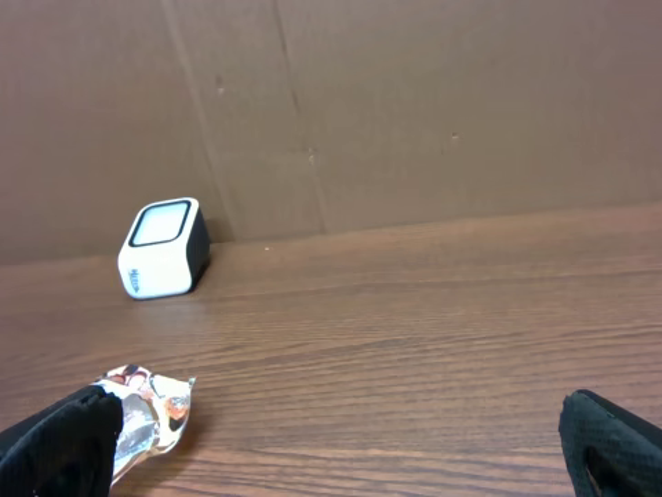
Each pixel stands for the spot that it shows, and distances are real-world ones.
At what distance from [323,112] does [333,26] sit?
0.10 m

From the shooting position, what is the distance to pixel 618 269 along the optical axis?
0.43m

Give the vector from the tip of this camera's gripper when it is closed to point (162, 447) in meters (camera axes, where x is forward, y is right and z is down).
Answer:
(0.225, -0.123, 0.106)

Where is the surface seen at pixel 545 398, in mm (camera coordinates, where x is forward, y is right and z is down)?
(309, 152, 106)

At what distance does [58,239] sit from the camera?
0.78 metres

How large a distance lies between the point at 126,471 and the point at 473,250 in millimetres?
402

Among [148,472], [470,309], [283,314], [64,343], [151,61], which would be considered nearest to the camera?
[148,472]

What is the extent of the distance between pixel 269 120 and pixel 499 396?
0.45 metres

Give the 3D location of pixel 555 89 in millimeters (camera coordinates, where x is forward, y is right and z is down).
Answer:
(507, 262, -186)

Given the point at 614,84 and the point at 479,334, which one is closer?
the point at 479,334

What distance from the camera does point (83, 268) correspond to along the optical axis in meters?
0.72

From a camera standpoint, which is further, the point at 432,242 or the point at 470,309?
the point at 432,242

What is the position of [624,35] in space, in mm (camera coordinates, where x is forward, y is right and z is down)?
(467, 319, -232)

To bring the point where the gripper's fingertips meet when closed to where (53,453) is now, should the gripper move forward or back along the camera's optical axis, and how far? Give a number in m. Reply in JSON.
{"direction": "back", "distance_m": 0.018}

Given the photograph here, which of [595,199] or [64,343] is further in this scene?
[595,199]

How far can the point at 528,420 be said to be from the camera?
296mm

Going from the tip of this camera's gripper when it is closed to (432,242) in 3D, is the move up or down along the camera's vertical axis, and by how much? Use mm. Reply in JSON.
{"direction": "up", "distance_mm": 42}

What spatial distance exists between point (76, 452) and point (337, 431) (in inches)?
10.33

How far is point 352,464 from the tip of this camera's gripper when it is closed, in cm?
22.8

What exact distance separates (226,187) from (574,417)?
0.62 m

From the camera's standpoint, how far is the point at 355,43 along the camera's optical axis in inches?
20.96

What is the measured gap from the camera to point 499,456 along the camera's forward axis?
277 millimetres

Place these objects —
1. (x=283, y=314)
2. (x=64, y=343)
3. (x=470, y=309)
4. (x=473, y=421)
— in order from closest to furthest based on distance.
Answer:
(x=473, y=421)
(x=470, y=309)
(x=283, y=314)
(x=64, y=343)

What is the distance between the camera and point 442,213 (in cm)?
60.8

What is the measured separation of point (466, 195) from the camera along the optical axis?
0.59 m

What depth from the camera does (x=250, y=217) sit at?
676mm

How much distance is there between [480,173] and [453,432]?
36.8 cm
